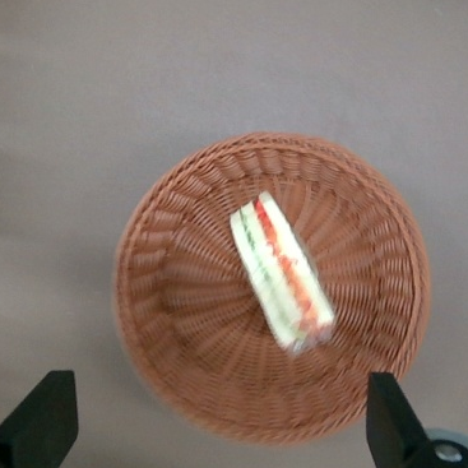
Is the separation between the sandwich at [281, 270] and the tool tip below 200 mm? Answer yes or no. No.
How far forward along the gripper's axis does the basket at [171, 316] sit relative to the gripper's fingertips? About 325 mm.
